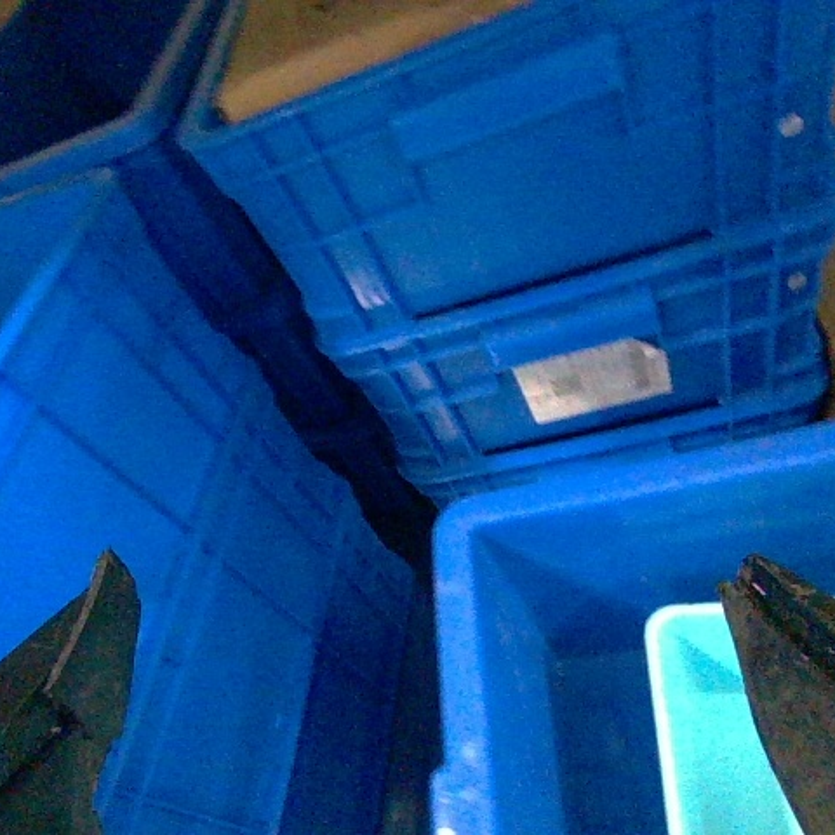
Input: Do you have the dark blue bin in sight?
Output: yes
